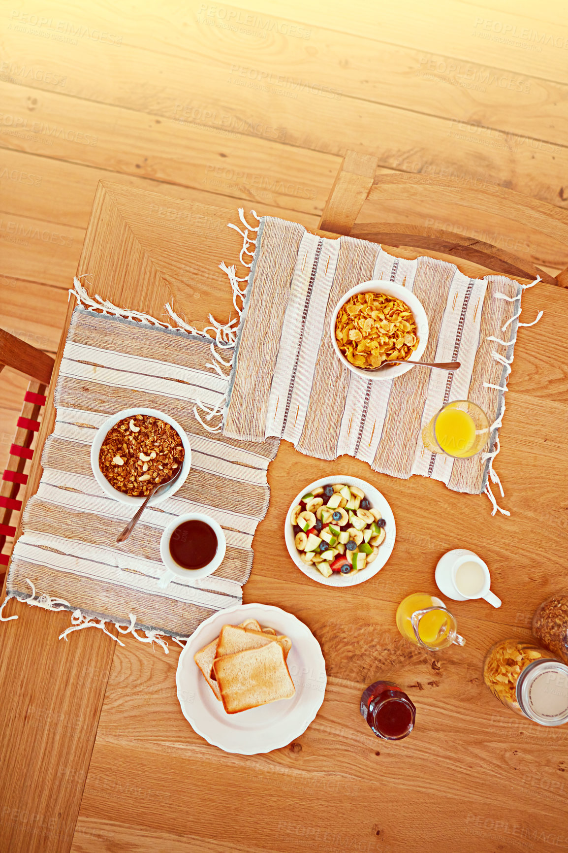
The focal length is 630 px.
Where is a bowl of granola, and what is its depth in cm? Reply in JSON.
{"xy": [139, 455], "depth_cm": 98.3}
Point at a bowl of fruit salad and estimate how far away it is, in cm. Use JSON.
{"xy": [339, 531], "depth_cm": 99.9}
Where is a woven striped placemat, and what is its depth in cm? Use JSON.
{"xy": [339, 397], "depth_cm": 106.4}
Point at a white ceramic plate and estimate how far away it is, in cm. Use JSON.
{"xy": [261, 718], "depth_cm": 99.9}
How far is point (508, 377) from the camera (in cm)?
108.3
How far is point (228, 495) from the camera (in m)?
1.038
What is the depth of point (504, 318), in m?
1.087
